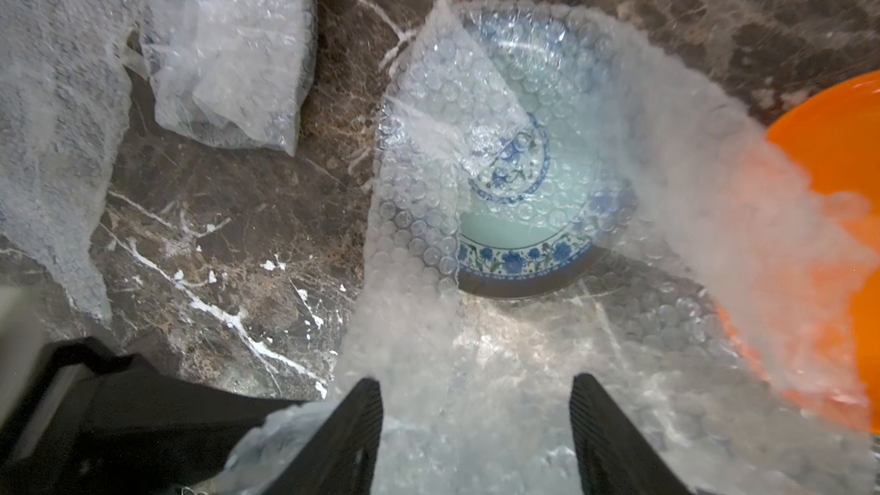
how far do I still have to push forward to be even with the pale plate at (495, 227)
About 4.6 inches.
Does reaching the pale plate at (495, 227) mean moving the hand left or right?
Right for the pale plate at (495, 227).
